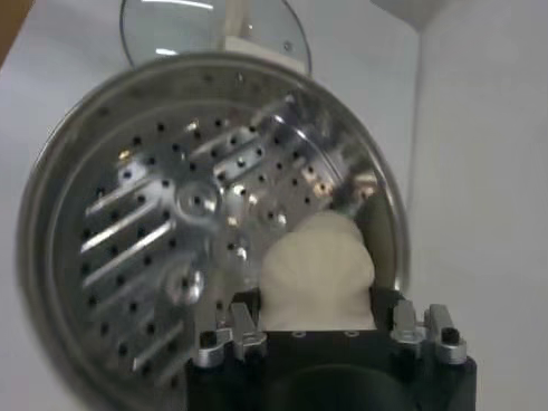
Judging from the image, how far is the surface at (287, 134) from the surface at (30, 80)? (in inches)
12.3 in
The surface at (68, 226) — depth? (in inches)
11.7 in
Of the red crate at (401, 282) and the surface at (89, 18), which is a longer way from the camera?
There isn't a red crate in this view.
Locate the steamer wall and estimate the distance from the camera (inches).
(392, 239), 12.7 in
